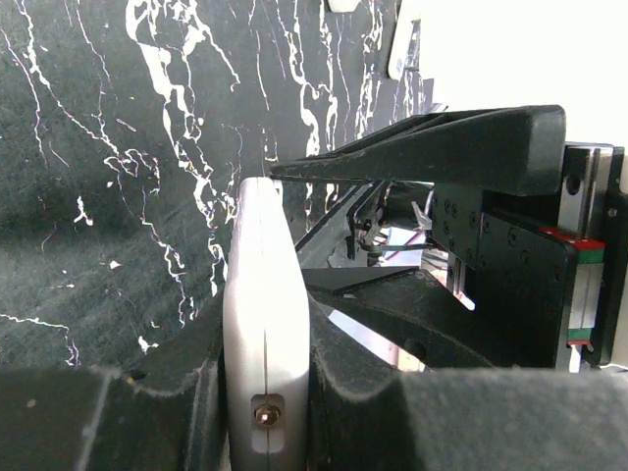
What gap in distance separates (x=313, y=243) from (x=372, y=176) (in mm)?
264

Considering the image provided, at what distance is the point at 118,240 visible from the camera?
21.4cm

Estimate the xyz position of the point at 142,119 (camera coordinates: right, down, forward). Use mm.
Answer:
(-89, -60, 213)

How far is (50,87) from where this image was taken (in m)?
0.168

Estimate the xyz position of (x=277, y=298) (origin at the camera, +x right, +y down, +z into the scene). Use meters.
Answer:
(-0.007, 0.013, 0.084)

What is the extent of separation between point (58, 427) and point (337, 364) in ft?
0.182

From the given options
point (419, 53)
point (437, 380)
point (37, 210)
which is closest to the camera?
point (437, 380)

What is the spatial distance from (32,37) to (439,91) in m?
0.685

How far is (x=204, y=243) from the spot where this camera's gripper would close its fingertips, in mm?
141

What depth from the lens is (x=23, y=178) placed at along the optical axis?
165 mm

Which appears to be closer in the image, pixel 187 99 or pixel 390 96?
pixel 187 99

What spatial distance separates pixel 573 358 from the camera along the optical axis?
13.1cm

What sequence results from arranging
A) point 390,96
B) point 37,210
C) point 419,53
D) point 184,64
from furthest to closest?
point 390,96, point 419,53, point 184,64, point 37,210

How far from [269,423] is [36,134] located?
158 millimetres

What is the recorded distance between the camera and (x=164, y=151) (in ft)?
0.753

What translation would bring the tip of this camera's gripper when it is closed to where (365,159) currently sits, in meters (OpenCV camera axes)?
(0.036, -0.048, 0.016)

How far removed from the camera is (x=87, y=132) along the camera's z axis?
187mm

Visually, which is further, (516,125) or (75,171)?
(75,171)

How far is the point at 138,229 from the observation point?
8.84 inches

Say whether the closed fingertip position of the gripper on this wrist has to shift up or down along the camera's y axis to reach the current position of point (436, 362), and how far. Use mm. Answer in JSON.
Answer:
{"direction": "down", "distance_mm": 28}

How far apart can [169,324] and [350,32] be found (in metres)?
0.305

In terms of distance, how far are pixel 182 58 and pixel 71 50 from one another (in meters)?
0.066

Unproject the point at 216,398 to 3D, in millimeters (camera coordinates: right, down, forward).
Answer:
(-19, 31, 79)

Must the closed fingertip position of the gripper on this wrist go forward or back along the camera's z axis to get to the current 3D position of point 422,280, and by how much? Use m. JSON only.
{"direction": "forward", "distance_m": 0.054}

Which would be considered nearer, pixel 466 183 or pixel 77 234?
pixel 466 183

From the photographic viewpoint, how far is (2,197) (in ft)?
0.522

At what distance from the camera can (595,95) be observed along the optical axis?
2.112 feet
